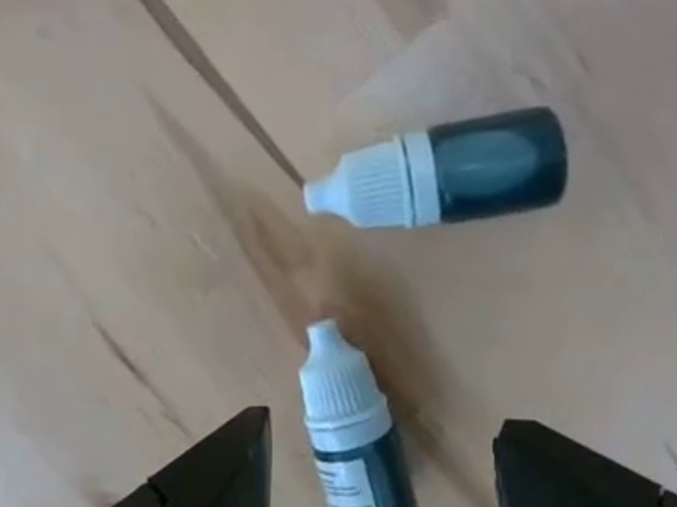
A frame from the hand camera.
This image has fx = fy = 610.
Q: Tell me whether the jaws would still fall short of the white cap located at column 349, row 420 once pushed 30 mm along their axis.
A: No.
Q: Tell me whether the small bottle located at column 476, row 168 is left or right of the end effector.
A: right
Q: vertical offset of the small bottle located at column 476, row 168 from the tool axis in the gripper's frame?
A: 46 mm up.
